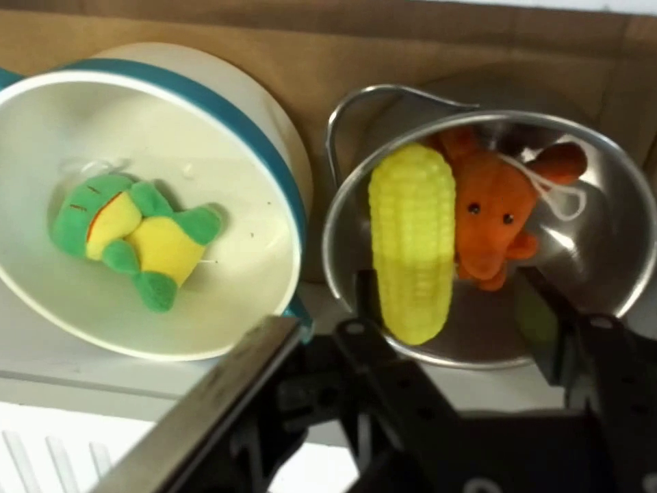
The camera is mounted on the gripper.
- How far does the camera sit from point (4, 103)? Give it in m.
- 0.178 m.
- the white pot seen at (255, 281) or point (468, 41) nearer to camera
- Point (468, 41).
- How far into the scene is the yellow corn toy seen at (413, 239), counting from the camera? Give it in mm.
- 183 mm.
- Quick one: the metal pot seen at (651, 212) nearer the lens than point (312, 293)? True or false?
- True.
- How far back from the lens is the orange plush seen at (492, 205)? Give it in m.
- 0.192 m.
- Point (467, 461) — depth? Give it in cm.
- 7.1 cm.
